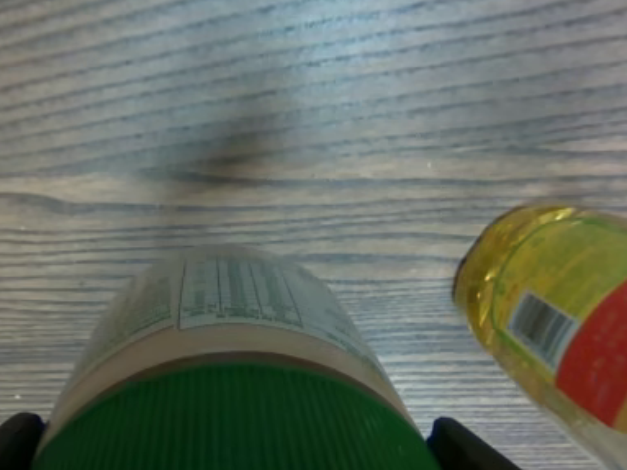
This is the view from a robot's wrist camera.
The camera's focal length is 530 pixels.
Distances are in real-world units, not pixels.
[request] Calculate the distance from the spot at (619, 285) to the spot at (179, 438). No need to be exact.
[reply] approximately 136 mm
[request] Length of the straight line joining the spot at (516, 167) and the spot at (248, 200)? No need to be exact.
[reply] approximately 106 mm
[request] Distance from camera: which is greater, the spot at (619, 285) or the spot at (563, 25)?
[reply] the spot at (563, 25)
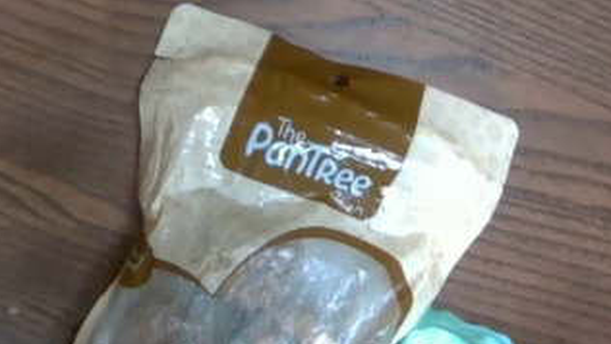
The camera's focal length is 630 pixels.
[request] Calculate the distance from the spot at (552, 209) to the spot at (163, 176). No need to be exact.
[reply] approximately 182 mm
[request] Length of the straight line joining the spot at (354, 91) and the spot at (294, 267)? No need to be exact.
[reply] approximately 76 mm
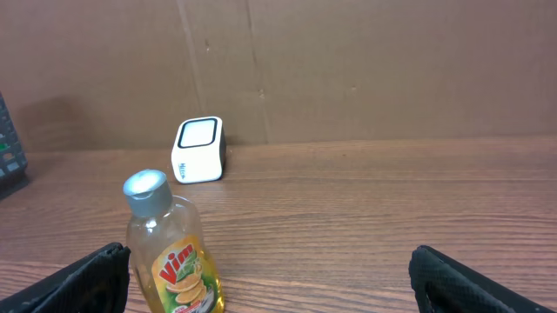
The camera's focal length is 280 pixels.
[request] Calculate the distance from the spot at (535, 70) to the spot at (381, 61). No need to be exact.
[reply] approximately 260 mm
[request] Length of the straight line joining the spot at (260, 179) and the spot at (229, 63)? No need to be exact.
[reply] approximately 262 mm
